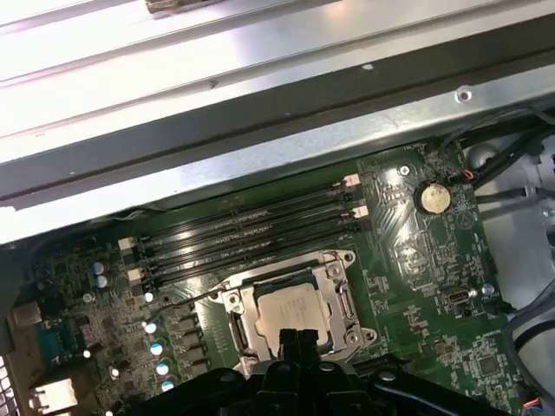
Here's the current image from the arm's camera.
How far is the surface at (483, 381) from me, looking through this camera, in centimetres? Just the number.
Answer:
23.6
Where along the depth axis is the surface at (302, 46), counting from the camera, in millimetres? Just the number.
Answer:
257
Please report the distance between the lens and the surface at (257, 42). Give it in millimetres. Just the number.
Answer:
256
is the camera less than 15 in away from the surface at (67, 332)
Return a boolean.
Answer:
True
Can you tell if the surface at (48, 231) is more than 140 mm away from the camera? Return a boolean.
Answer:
False
